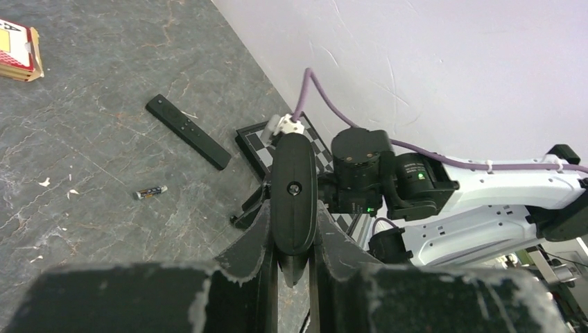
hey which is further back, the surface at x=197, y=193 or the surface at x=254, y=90 the surface at x=254, y=90
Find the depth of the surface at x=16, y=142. 11.7 inches
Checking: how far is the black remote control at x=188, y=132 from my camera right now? 18.4 inches
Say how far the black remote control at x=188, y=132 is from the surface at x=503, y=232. 20.1 inches
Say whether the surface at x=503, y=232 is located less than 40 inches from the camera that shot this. yes
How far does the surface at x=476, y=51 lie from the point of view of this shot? 26.3 inches
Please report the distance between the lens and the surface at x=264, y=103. 28.7 inches
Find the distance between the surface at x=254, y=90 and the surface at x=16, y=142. 19.1 inches
